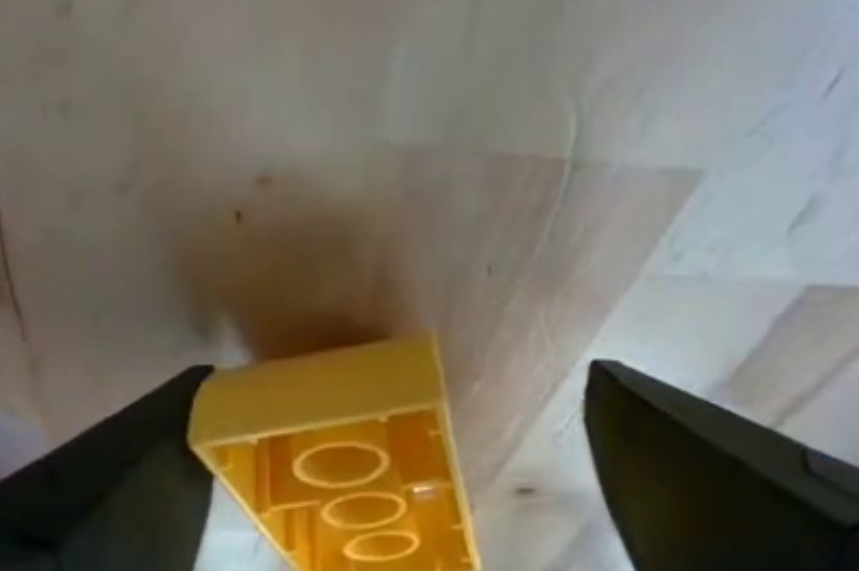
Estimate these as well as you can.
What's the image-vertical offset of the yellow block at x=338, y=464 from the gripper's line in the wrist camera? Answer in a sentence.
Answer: Move 0.4 cm down.
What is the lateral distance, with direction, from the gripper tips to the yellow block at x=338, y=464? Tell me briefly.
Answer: Looks like 1.2 cm to the left.
